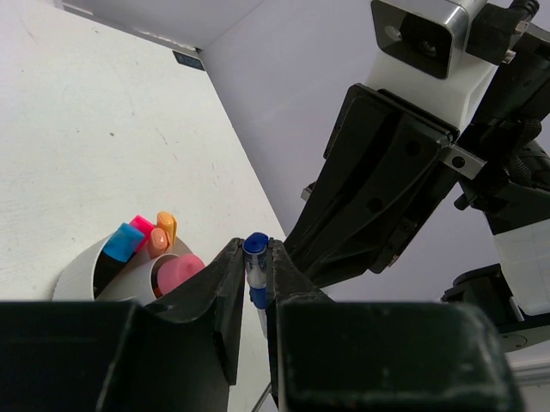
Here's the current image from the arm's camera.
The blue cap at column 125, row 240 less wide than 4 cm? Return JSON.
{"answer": true}
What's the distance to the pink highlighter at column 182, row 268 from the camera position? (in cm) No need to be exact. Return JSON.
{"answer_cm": 32}
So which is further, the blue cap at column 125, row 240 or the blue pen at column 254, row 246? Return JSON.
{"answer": "blue cap"}
